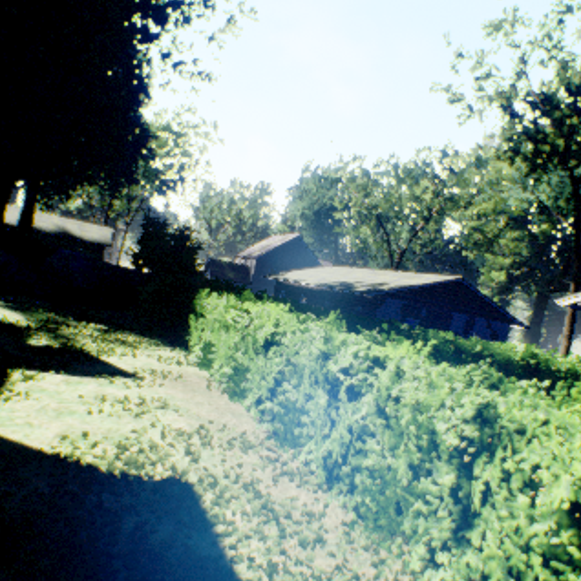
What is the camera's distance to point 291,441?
10.5 meters

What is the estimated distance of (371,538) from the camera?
703 cm

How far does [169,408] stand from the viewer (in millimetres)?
11948

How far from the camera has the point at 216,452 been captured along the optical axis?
31.4 ft

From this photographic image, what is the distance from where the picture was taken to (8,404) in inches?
392

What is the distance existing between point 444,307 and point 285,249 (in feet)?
146

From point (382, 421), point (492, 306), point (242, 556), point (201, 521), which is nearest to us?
point (242, 556)

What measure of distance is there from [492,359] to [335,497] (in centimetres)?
2337

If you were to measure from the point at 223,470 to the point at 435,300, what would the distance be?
99.0 ft

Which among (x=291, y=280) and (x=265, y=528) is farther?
(x=291, y=280)

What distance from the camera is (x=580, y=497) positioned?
4654mm

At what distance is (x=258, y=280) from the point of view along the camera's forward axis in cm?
7895

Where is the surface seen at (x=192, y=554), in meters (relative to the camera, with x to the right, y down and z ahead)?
(-0.99, 2.69, 5.83)

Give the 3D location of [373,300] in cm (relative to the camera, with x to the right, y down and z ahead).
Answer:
(521, 73, 3616)

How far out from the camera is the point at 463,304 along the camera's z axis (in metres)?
37.6

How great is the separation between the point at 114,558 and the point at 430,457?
3701 millimetres

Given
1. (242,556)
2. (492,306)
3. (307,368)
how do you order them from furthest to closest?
(492,306)
(307,368)
(242,556)

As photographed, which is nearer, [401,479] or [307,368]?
[401,479]

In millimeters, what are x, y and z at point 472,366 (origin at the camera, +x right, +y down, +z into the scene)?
(2825, 1198, 8879)

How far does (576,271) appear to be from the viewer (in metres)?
40.5

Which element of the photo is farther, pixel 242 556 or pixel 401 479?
pixel 401 479

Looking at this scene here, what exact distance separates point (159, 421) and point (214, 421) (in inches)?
49.2

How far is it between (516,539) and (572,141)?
3940 cm
